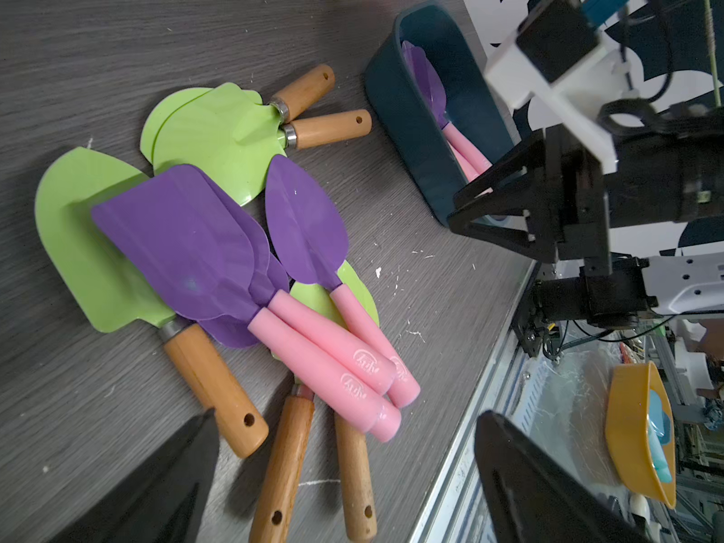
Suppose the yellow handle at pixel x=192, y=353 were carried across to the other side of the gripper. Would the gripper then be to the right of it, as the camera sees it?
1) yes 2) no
2
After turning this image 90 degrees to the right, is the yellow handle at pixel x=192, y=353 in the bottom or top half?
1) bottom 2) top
2
